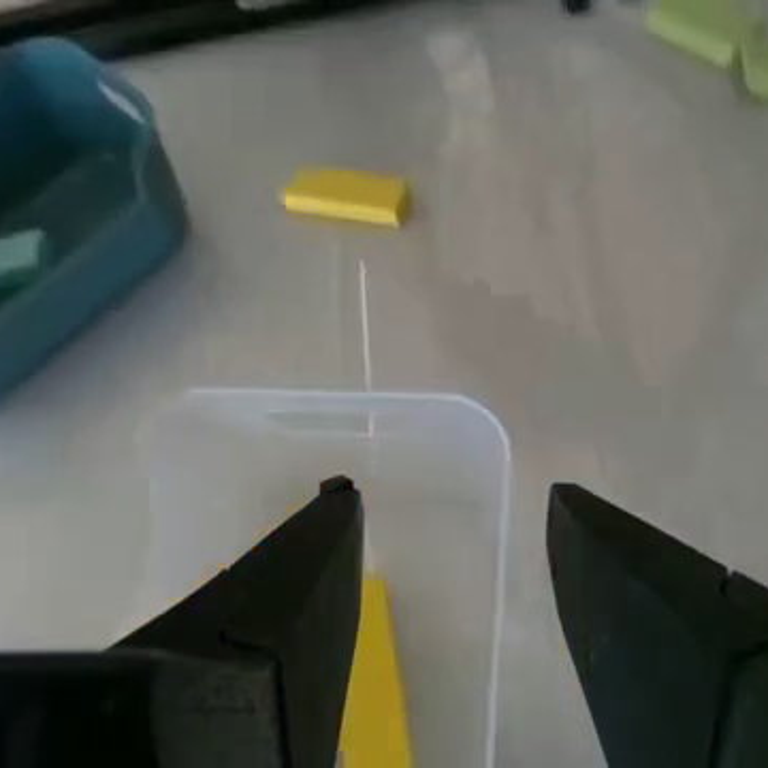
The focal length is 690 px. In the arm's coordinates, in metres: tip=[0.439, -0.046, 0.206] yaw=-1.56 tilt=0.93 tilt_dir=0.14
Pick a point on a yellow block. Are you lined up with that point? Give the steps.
Yellow block: pixel (374, 679)
Where the gripper would land if it went straight down: (505, 704)
Gap right in the image: about -0.049 m
Gap up in the image: about 0.008 m
Image right, in the arm's axes = (cos(yaw), sin(yaw)) = (cos(-1.56), sin(-1.56)) = (0.011, -1.000)
Image up, in the arm's axes = (-sin(yaw), cos(yaw)) = (1.000, 0.011)
Move = gap right * image right + gap up * image up = -0.049 * (0.011, -1.000) + 0.008 * (1.000, 0.011) = (0.007, 0.049) m
Target = tip + move = (0.439, -0.046) + (0.007, 0.049) = (0.446, 0.003) m
Distance to move = sqrt(0.007^2 + 0.049^2) = 0.049 m
Lined up (within 0.02 m)? 0.049 >= 0.02, so no
